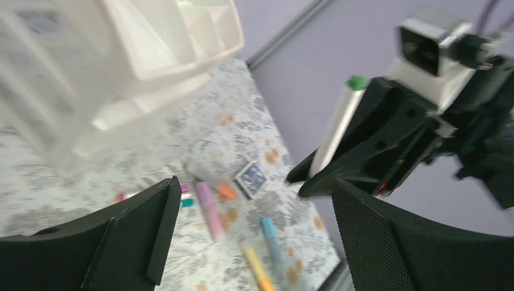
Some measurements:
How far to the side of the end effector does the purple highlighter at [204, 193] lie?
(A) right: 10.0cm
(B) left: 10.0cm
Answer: (B) left: 10.0cm
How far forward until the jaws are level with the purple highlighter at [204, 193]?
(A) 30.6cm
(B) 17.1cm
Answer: (B) 17.1cm
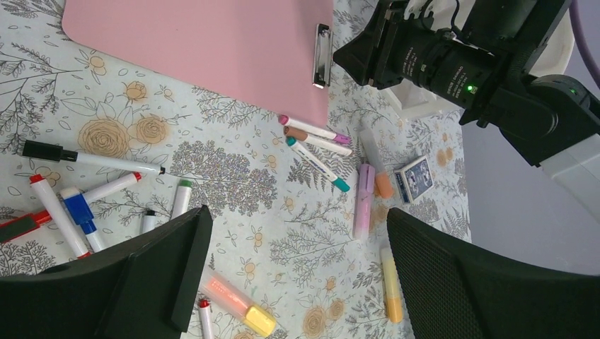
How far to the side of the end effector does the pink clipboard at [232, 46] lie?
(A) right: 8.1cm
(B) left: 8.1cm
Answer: (B) left: 8.1cm
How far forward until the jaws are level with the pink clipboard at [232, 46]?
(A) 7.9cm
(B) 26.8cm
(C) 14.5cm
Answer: (B) 26.8cm
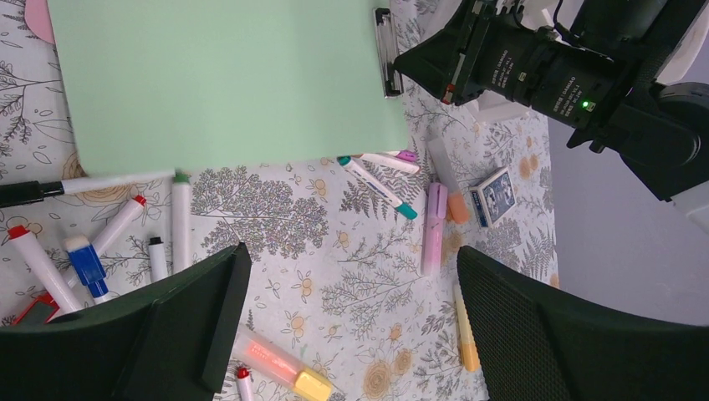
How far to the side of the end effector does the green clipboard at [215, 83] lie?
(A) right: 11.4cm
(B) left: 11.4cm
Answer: (B) left: 11.4cm
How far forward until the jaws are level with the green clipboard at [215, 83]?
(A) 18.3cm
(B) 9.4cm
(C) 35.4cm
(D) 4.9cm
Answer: (A) 18.3cm
